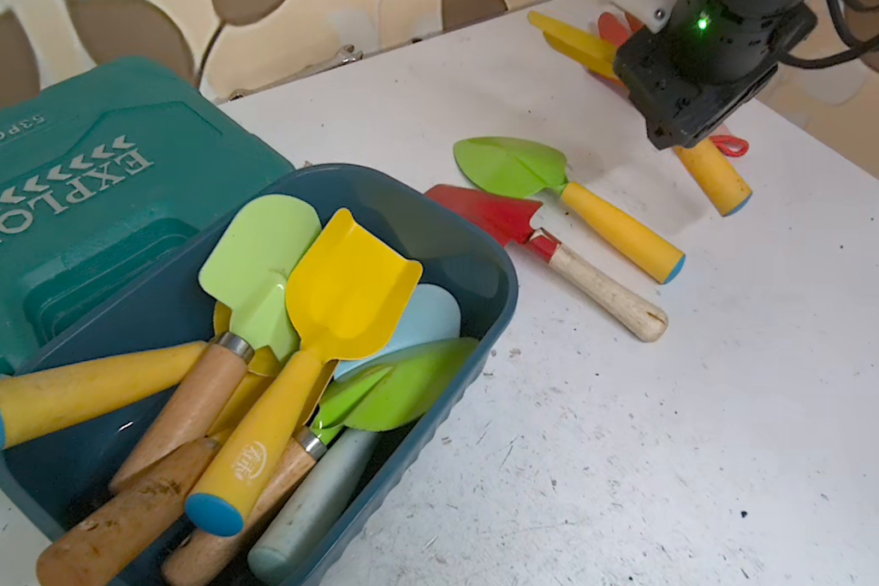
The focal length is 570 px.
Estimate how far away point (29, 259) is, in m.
0.30
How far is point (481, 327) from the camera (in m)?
0.36
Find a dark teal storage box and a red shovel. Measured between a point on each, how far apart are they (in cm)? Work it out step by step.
Dark teal storage box: pixel (51, 472), depth ≈ 26.3 cm
Red shovel: pixel (502, 216), depth ≈ 41.7 cm
Offset across the image ≈ 26.0 cm
Depth offset = 41.7 − 26.3 = 15.4 cm
Distance = √(offset across the image² + depth offset²) = √(26.0² + 15.4²) = 30.2 cm
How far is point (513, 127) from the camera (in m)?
0.52
